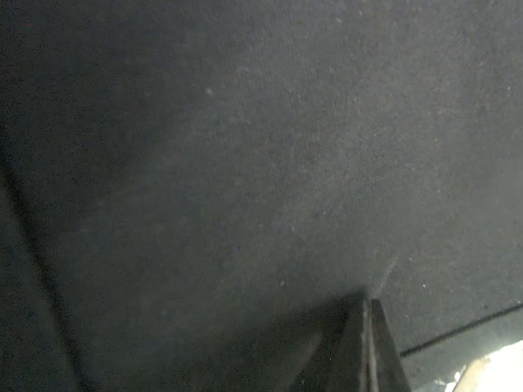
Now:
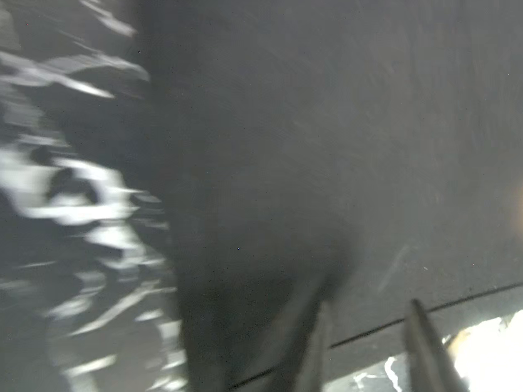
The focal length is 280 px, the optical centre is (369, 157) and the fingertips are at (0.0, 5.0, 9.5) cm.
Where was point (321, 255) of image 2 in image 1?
[270, 291]
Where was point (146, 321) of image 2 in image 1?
out of view
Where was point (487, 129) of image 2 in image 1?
[507, 89]
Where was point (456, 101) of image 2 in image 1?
[464, 49]
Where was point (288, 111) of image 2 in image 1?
[193, 70]
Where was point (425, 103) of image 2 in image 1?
[419, 53]
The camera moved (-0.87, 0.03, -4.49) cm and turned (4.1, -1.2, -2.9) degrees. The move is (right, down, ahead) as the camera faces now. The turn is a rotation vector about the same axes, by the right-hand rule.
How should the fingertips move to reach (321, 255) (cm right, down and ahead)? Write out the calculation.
Match in image 1: (270, 291)
Lens distortion: small
Corrected for the turn = (270, 291) rotated by (-4.1, 1.2, 2.9) degrees = (266, 310)
Parallax in x = 266 - 321 = -55 px
Pixels from centre = 266 - 369 = -103 px
Depth = (focal length * move right - pixels from centre * move ahead) / parallax = (280 * (-0.87) - (-103) * (-4.49)) / (-55) = (-243.6 - 462.47) / (-55) = -706.07 / (-55) = 12.8 cm
Right of the camera ~ -2.2 cm
Down from the camera ~ 4.2 cm
Offset = (right, down, depth) - fingertips = (-2.2, 4.2, 12.8) - (0.0, 5.0, 9.5) = (-2.2, -0.8, 3.3) cm
Is that point where the fingertips would close? no
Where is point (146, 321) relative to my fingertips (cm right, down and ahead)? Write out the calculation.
Match in image 1: out of view, so can't triangulate
Estimated depth ~ 11.1 cm
Right of the camera ~ -8.9 cm
Down from the camera ~ 6.1 cm
Offset = (right, down, depth) - fingertips = (-8.9, 6.1, 11.1) - (0.0, 5.0, 9.5) = (-8.9, 1.1, 1.6) cm
Is that point where the fingertips would close? no
